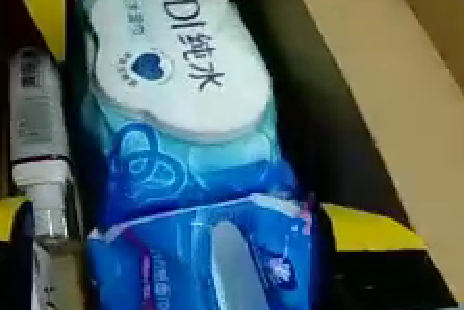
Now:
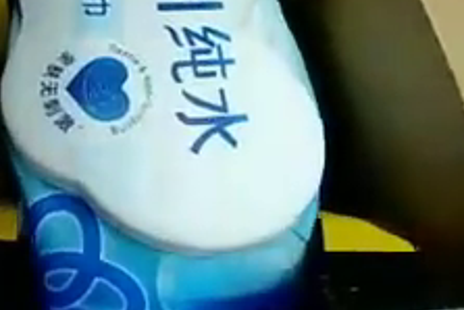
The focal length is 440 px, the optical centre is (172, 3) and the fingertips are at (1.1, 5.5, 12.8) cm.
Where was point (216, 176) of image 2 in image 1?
[214, 101]
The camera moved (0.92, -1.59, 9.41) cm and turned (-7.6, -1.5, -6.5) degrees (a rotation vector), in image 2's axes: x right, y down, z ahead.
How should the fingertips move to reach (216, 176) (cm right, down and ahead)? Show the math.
Same point in image 1: (214, 101)
Lens distortion: noticeable, but triangulation still works here
Without the rotation = (214, 101) rotated by (7.6, 1.5, 6.5) degrees = (217, 46)
Parallax in y = 46 - 176 = -130 px
Pixels from centre = 46 - 3 = 43 px
Depth = (focal length * move down - pixels from centre * move ahead) / parallax = (440 * (-1.59) - 43 * 9.41) / (-130) = (-699.6 - 404.63) / (-130) = -1104.23 / (-130) = 8.5 cm
Right of the camera ~ 0.9 cm
Down from the camera ~ 3.5 cm
From the fingertips = (right, down, depth) - fingertips = (0.9, 3.5, 8.5) - (1.1, 5.5, 12.8) = (-0.2, -2.0, -4.3) cm
Between the fingers? no
